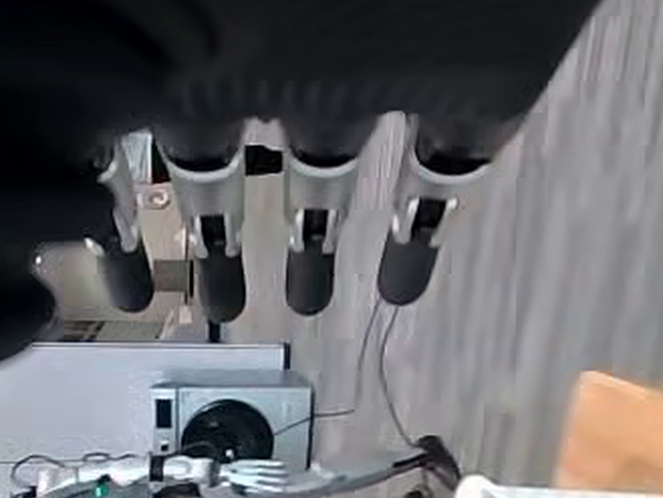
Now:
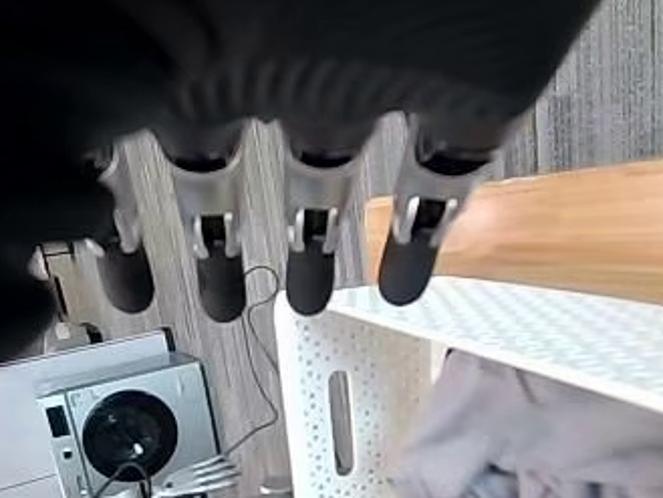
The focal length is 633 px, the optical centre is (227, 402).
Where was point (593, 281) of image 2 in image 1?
out of view
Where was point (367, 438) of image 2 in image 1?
out of view
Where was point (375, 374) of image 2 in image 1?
out of view
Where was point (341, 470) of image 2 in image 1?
out of view
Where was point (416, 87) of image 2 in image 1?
on the gripper
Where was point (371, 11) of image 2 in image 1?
on the gripper
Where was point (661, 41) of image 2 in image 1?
out of view
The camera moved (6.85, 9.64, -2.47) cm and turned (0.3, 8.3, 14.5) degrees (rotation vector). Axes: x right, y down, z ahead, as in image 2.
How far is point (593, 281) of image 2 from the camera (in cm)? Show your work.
In image 1: out of view, so can't triangulate
Estimated depth ≈ 37.0 cm
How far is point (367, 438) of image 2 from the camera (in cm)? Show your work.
In image 1: out of view, so can't triangulate
Estimated depth ≈ 53.2 cm
